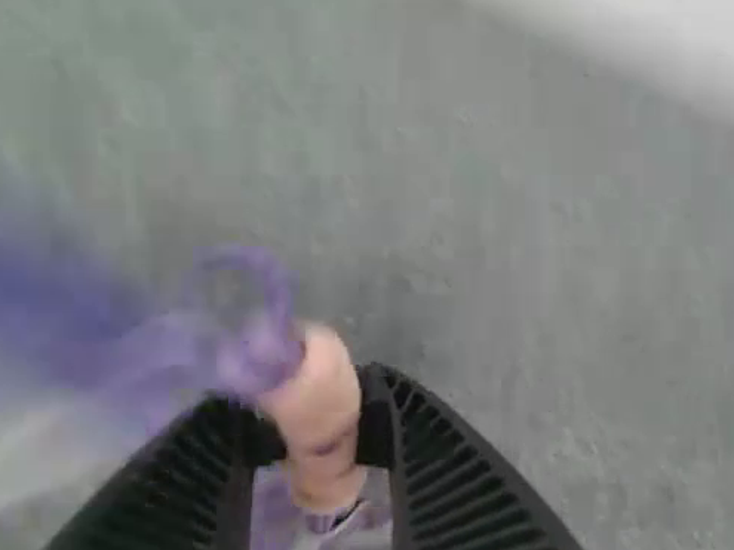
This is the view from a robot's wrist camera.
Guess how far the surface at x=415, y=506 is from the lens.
9.5 cm.
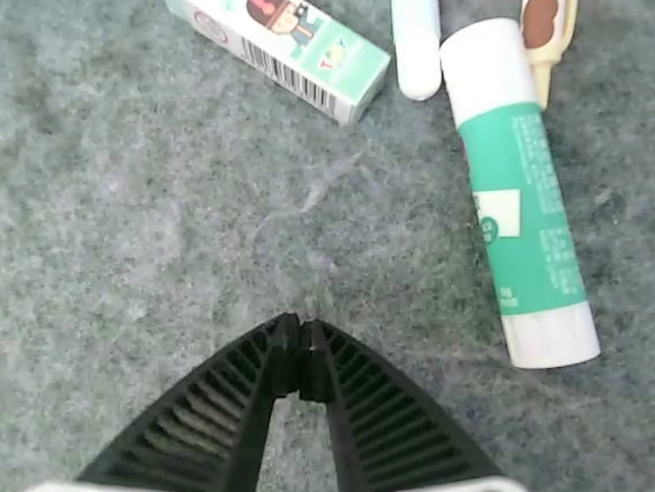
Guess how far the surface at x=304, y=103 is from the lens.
14.5 cm.
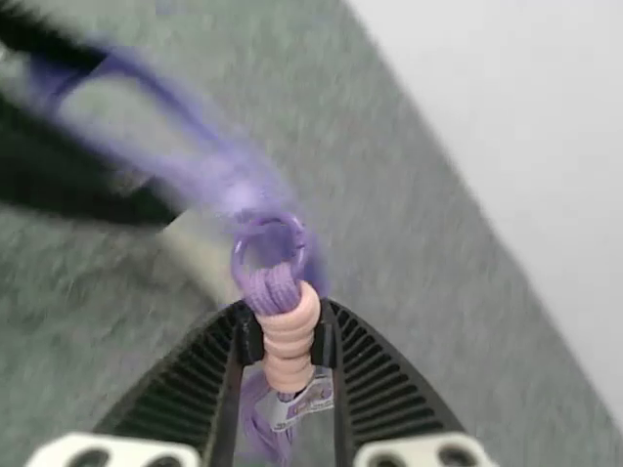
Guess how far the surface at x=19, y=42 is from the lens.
14.9 cm.
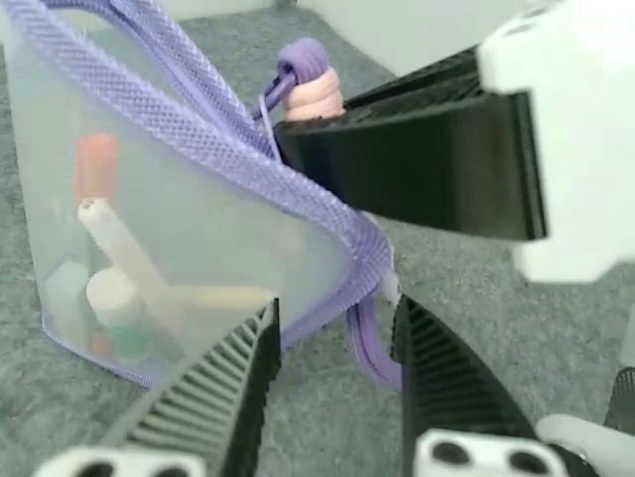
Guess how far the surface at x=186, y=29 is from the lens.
55.1 cm.
